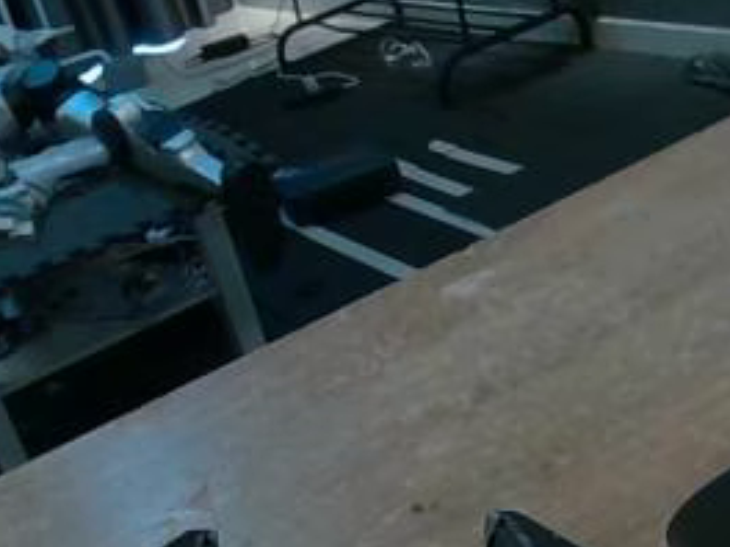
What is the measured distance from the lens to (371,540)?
409mm

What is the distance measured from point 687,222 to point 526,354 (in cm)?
13.0

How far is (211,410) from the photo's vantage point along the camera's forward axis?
0.524 meters

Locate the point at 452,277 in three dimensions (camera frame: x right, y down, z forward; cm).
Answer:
(4.4, 0.3, 59.0)

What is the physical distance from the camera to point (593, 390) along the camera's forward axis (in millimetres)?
465

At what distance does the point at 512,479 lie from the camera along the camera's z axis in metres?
0.424

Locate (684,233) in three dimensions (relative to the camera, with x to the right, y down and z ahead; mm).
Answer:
(154, -18, 570)

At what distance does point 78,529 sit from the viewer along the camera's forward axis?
1.508 ft

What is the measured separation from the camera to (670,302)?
512 millimetres

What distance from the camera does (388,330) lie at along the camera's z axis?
0.552 metres

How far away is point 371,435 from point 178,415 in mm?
105

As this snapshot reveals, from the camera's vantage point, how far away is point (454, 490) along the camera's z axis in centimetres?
42.6

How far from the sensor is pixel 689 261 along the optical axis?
0.542 m

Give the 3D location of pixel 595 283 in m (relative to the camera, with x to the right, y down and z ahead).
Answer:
(0.107, 0.006, 0.546)
